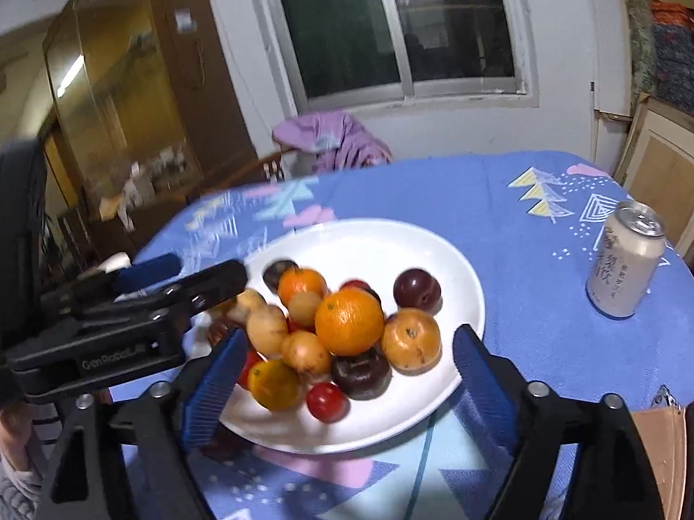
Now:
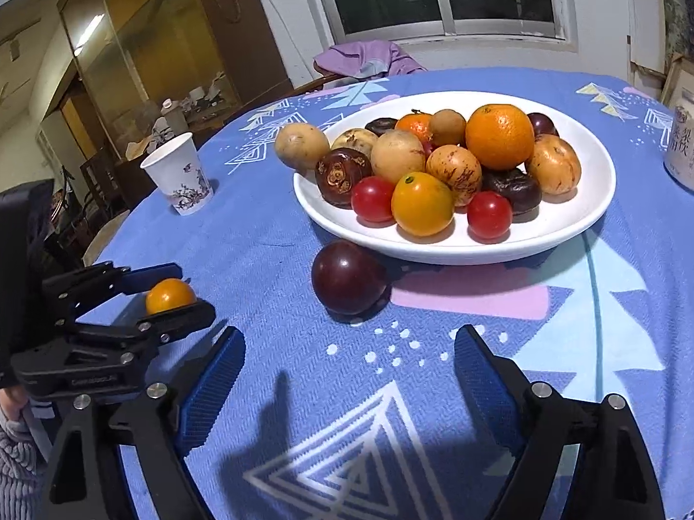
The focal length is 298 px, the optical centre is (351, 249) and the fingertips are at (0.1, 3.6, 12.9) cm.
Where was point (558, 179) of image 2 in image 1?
[406, 362]
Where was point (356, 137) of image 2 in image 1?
[238, 299]
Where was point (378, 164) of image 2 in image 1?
[249, 334]
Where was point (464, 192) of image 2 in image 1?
[312, 376]
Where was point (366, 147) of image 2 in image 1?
[244, 313]
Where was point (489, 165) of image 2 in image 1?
[336, 352]
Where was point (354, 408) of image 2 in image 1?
[222, 519]
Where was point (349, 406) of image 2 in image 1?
[220, 516]
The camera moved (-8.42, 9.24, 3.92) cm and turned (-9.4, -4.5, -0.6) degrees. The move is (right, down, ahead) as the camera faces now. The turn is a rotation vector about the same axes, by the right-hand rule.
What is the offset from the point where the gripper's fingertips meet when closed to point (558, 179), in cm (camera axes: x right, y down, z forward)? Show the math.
Same point in image 1: (406, 362)
Lens distortion: too large to triangulate
Depth: about 15.6 cm
Right of the camera: about 13.6 cm
Down from the camera: about -4.6 cm
From the fingertips = (right, down, depth) - fingertips = (13.6, -4.6, 15.6) - (0.1, 3.6, 12.9) = (13.5, -8.2, 2.7) cm
Between the fingers? no
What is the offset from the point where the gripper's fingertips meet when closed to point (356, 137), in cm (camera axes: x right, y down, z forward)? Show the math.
Same point in image 1: (238, 299)
Lens distortion: too large to triangulate
Depth: about 23.0 cm
Right of the camera: about 0.4 cm
Down from the camera: about -9.1 cm
From the fingertips = (right, down, depth) - fingertips = (0.4, -9.1, 23.0) - (0.1, 3.6, 12.9) = (0.3, -12.7, 10.1) cm
Between the fingers? no
